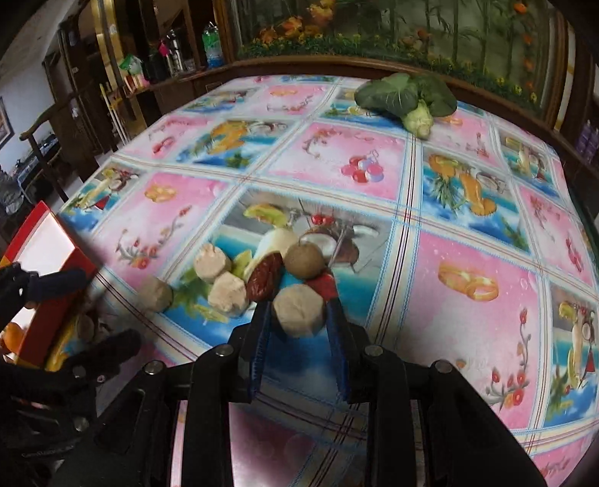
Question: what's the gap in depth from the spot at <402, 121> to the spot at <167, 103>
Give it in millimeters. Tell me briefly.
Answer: Something like 940 mm.

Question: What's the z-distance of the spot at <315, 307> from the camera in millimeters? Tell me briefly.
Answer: That's 117 mm.

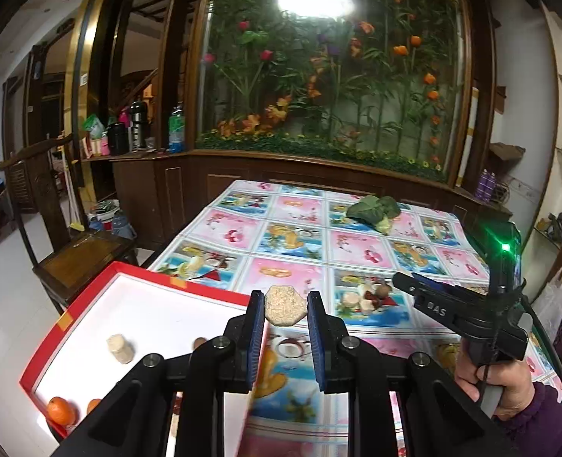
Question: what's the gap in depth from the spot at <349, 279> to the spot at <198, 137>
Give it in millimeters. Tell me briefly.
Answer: Something like 1045 mm.

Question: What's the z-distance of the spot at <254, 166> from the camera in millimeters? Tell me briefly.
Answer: That's 1403 mm.

